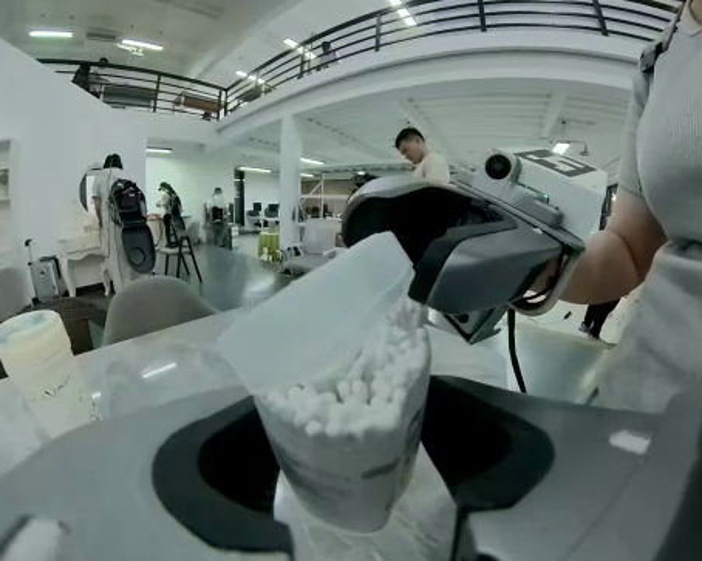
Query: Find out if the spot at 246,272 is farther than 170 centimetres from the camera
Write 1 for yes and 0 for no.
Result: 1
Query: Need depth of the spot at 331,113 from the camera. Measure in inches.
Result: 126.4 inches
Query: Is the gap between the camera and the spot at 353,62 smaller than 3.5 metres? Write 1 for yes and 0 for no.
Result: 1
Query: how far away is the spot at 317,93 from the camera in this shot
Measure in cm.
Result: 264.8 centimetres
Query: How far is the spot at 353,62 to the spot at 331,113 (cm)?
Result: 109.2 centimetres
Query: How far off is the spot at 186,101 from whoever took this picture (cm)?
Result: 345.0 centimetres
